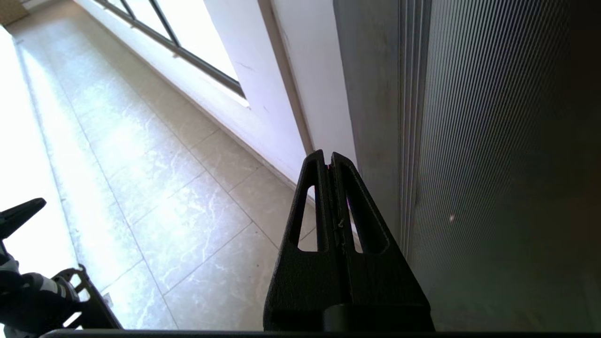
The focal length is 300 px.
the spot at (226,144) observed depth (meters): 2.15
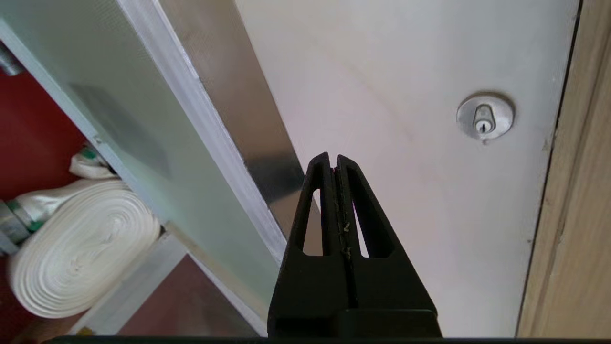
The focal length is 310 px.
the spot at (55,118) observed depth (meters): 0.60
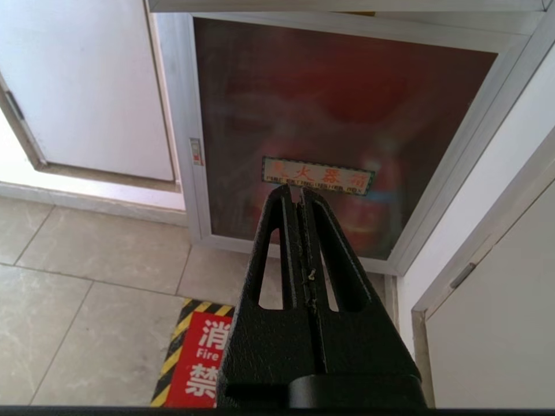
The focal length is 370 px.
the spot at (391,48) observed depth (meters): 0.67
